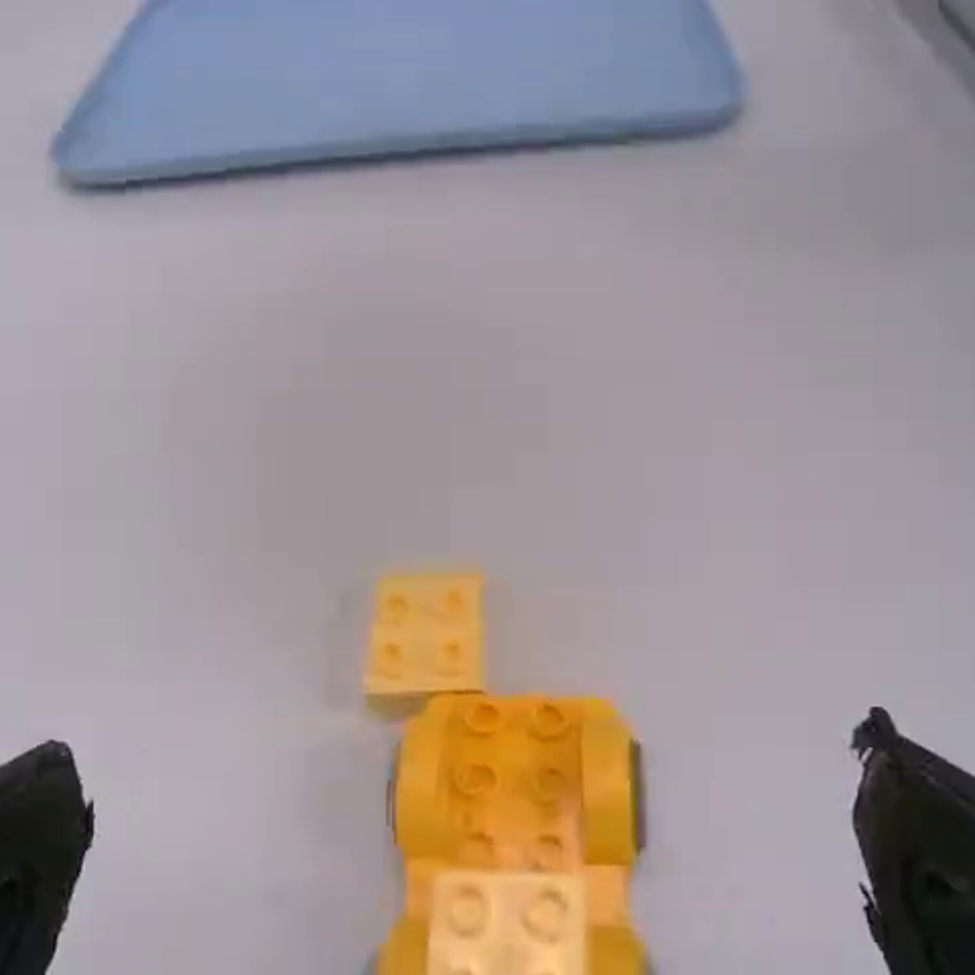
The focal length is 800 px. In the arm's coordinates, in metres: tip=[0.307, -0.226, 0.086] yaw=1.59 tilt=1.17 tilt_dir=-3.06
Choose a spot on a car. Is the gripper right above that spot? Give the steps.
Car: pixel (516, 803)
Where the gripper would land: (535, 938)
Error right in the image ≈ -0.004 m
Error up in the image ≈ 0.033 m
Image right, in the arm's axes = (cos(yaw), sin(yaw)) = (cos(1.59), sin(1.59)) = (-0.019, 1.000)
Image up, in the arm's axes = (-sin(yaw), cos(yaw)) = (-1.000, -0.019)
Move = error right × image right + error up × image up = -0.004 × (-0.019, 1.000) + 0.033 × (-1.000, -0.019) = (-0.033, -0.005) m
Goal = tip + move = (0.307, -0.226) + (-0.033, -0.005) = (0.274, -0.231) m
Length of the move = √((-0.033)² + (-0.005)²) = 0.033 m
Lined up (within 0.02 m)? 0.033 ≥ 0.02, so no
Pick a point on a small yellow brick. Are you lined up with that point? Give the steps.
Small yellow brick: pixel (425, 636)
Where the gripper would land: (535, 938)
Error right in the image ≈ -0.028 m
Error up in the image ≈ 0.082 m
Image right, in the arm's axes = (cos(yaw), sin(yaw)) = (cos(1.59), sin(1.59)) = (-0.019, 1.000)
Image up, in the arm's axes = (-sin(yaw), cos(yaw)) = (-1.000, -0.019)
Move = error right × image right + error up × image up = -0.028 × (-0.019, 1.000) + 0.082 × (-1.000, -0.019) = (-0.081, -0.030) m
Goal = tip + move = (0.307, -0.226) + (-0.081, -0.030) = (0.226, -0.256) m
Length of the move = √((-0.081)² + (-0.030)²) = 0.086 m
Lined up (within 0.02 m)? 0.086 ≥ 0.02, so no
